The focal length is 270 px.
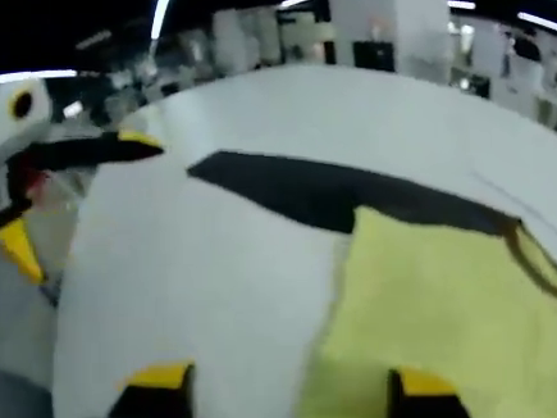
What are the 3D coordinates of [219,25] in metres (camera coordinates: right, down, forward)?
(-1.226, -3.873, 4.560)

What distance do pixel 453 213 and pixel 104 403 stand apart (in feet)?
1.244

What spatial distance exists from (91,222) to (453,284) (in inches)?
19.50

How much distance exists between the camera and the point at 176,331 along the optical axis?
0.190m

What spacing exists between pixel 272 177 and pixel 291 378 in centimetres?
26.7

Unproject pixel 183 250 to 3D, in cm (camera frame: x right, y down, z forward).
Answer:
(-10.1, 4.2, 27.2)

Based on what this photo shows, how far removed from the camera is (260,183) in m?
0.357

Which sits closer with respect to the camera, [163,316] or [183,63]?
[163,316]

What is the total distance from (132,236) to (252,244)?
171 millimetres

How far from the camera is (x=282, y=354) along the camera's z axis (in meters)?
0.164

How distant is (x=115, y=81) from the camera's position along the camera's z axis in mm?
4319

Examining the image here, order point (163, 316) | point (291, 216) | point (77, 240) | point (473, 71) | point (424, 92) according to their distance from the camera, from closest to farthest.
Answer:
point (163, 316) → point (291, 216) → point (77, 240) → point (424, 92) → point (473, 71)

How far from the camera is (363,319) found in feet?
0.568

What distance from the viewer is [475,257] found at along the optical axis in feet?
0.645

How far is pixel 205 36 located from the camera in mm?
4614

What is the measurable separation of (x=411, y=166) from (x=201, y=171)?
322mm

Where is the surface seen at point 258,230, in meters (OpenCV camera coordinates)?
(-0.021, 0.022, 0.280)

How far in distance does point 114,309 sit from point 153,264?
6.5 centimetres

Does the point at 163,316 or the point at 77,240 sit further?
the point at 77,240

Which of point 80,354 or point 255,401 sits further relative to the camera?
point 80,354

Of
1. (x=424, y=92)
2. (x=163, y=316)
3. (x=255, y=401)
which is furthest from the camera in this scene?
(x=424, y=92)

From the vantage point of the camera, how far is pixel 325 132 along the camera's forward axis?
48.3 centimetres

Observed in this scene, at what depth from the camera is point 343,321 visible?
0.175 meters
